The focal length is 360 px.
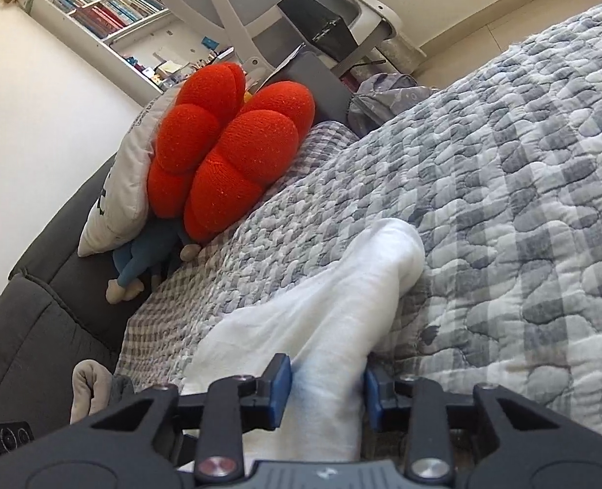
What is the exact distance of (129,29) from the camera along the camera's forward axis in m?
1.400

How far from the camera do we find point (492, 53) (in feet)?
4.343

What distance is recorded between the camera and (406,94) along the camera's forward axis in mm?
744

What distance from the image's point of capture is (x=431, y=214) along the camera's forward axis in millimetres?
200

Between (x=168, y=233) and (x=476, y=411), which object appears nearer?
(x=476, y=411)

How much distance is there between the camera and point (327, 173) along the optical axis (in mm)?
405

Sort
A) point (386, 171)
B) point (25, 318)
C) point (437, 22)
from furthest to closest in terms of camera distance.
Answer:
point (437, 22) > point (25, 318) > point (386, 171)

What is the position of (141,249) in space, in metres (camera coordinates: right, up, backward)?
(-0.371, -0.006, -0.788)

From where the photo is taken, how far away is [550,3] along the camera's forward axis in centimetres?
120.2

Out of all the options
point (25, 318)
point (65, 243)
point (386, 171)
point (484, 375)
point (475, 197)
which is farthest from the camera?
point (65, 243)

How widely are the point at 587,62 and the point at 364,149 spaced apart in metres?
0.235

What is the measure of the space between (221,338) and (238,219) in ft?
1.407

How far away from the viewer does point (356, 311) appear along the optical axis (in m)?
0.130

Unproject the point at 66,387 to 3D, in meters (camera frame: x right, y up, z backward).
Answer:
(-0.540, -0.307, -0.648)

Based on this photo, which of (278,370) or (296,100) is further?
(296,100)

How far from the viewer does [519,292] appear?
121 millimetres

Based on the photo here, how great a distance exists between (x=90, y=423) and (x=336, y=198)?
0.296 metres

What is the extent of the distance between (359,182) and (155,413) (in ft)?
0.919

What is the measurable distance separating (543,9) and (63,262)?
2.260 metres

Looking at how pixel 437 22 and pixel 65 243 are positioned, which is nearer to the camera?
pixel 65 243

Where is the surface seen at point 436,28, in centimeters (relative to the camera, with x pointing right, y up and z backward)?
(77.1, 130.5, -176.8)

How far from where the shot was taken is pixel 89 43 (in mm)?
1250

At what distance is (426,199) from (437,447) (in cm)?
17.9
